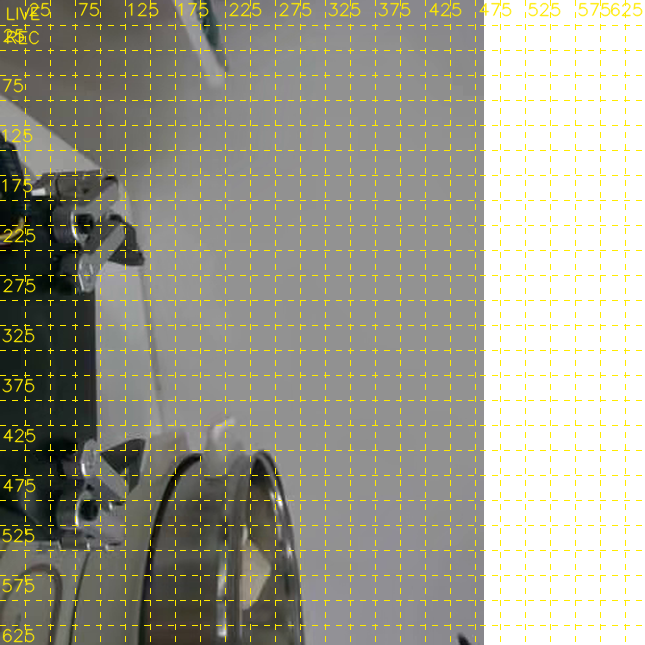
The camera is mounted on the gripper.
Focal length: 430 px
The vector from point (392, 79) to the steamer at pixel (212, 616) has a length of 76.1 centimeters.
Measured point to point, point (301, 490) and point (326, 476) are 4.8 centimeters apart.
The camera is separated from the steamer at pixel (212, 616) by 28.1 centimeters.
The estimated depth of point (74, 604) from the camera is 31.5 centimeters.
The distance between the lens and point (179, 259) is 75.2 centimeters.
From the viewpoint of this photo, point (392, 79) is 69.4 centimeters away.
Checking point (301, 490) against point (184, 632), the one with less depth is point (184, 632).
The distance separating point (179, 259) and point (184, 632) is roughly 57.2 centimeters.
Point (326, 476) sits 68.9 centimeters from the camera.
